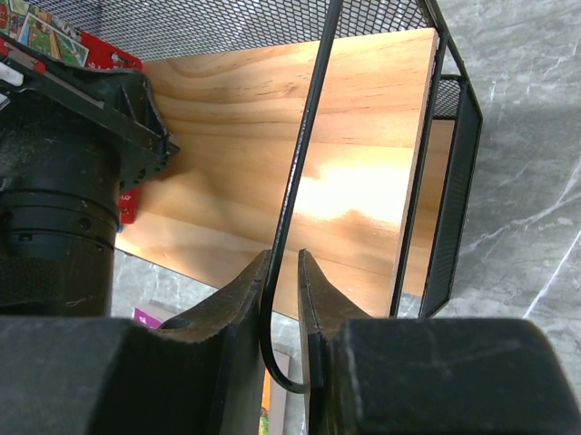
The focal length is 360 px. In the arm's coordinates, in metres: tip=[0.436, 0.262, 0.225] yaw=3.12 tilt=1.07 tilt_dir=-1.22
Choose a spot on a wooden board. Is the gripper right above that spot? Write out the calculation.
Wooden board: at (231, 104)
Spot straight below the gripper: (331, 256)
Offset right in the image ≈ -0.069 m
Offset up in the image ≈ 0.095 m
Image right, in the arm's axes = (cos(yaw), sin(yaw)) = (cos(3.12), sin(3.12)) = (-1.000, 0.022)
Image up, in the arm's axes = (-sin(yaw), cos(yaw)) = (-0.022, -1.000)
Move = offset right · image right + offset up · image up = -0.069 · (-1.000, 0.022) + 0.095 · (-0.022, -1.000) = (0.067, -0.097) m
Goal = tip + move = (0.436, 0.262) + (0.067, -0.097) = (0.503, 0.165) m
Distance to move = √(0.067² + (-0.097)²) = 0.118 m
Lined up (within 0.02 m)? 0.118 ≥ 0.02, so no
